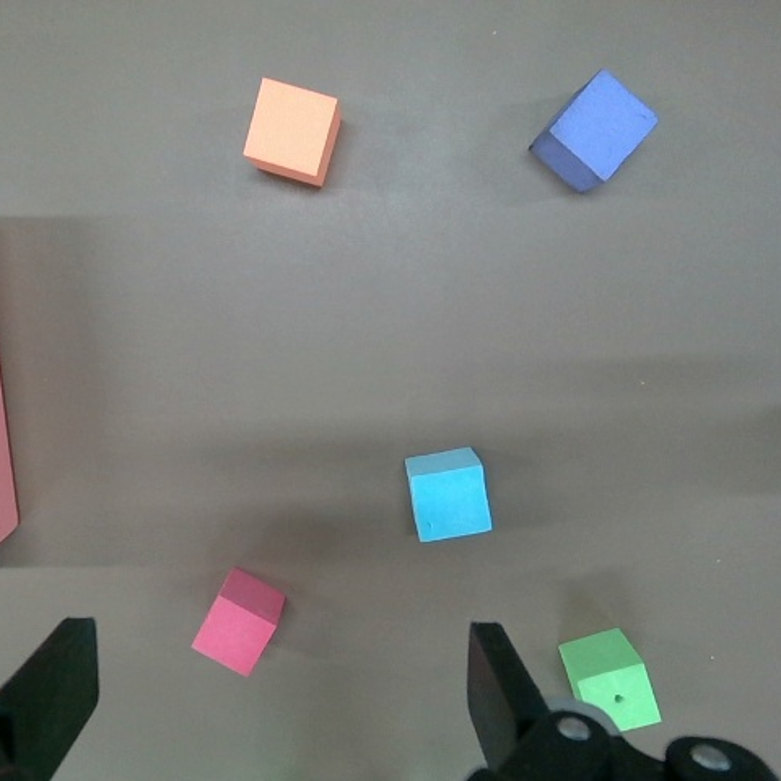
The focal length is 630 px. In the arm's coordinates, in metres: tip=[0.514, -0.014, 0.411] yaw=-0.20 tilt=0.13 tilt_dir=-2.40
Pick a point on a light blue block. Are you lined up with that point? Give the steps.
Light blue block: at (448, 487)
Where the gripper would land: (351, 375)
Error right in the picture ≈ 0.084 m
Error up in the picture ≈ -0.085 m
Picture right, in the arm's axes = (cos(yaw), sin(yaw)) = (cos(-0.20), sin(-0.20)) = (0.980, -0.199)
Picture up, in the arm's axes = (-sin(yaw), cos(yaw)) = (0.199, 0.980)
Move = error right * picture right + error up * picture up = 0.084 * (0.980, -0.199) + (-0.085) * (0.199, 0.980) = (0.065, -0.100) m
New position = tip + move = (0.514, -0.014) + (0.065, -0.100) = (0.579, -0.114) m
Distance to move = sqrt(0.065^2 + (-0.100)^2) = 0.119 m
Lined up (within 0.02 m)? 0.119 >= 0.02, so no
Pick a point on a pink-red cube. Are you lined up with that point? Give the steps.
Pink-red cube: at (235, 633)
Where the gripper would land: (351, 375)
Error right in the picture ≈ -0.103 m
Error up in the picture ≈ -0.223 m
Picture right, in the arm's axes = (cos(yaw), sin(yaw)) = (cos(-0.20), sin(-0.20)) = (0.980, -0.199)
Picture up, in the arm's axes = (-sin(yaw), cos(yaw)) = (0.199, 0.980)
Move = error right * picture right + error up * picture up = -0.103 * (0.980, -0.199) + (-0.223) * (0.199, 0.980) = (-0.145, -0.198) m
New position = tip + move = (0.514, -0.014) + (-0.145, -0.198) = (0.369, -0.212) m
Distance to move = sqrt((-0.145)^2 + (-0.198)^2) = 0.245 m
Lined up (within 0.02 m)? 0.245 >= 0.02, so no
